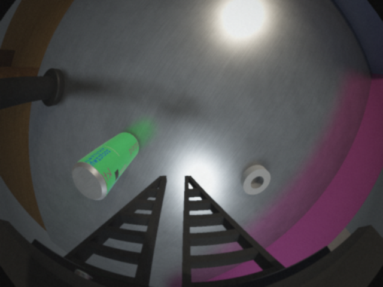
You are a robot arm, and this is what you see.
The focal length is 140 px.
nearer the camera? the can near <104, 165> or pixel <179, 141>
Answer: the can near <104, 165>
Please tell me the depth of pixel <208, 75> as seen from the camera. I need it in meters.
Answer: around 0.22 m
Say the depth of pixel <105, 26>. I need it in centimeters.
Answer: around 17 cm
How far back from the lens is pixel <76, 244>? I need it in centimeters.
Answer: around 41 cm
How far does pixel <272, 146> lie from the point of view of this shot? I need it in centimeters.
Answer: around 26 cm
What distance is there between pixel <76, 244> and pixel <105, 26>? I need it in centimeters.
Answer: around 88 cm
